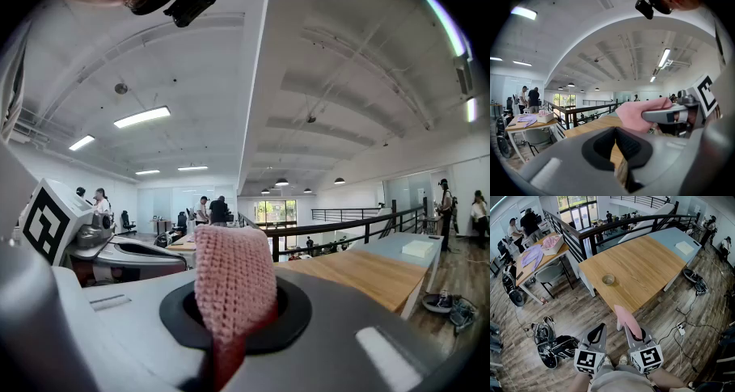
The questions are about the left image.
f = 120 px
the point at (216, 121) depth estimate: 3.4 meters
the point at (288, 131)–the point at (207, 147) distance: 3.2 meters
range to the point at (341, 232): 5.6 meters
sensor-to-point at (178, 126) distance: 3.3 meters
real distance the point at (216, 121) to the point at (324, 126): 3.7 meters
